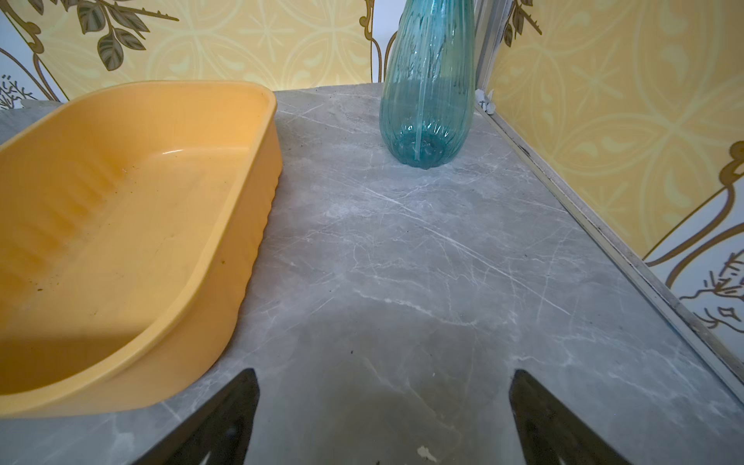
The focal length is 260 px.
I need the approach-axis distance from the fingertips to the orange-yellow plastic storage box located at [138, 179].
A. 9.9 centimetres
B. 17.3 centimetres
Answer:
B. 17.3 centimetres
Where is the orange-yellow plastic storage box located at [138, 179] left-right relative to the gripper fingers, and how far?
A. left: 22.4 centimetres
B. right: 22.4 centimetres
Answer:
A. left: 22.4 centimetres
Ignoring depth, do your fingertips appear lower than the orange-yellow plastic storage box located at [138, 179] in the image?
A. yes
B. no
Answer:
A. yes
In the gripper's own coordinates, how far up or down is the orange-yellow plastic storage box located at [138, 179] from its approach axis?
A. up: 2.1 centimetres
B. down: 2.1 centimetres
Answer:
A. up: 2.1 centimetres
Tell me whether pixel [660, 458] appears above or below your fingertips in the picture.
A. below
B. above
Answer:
A. below
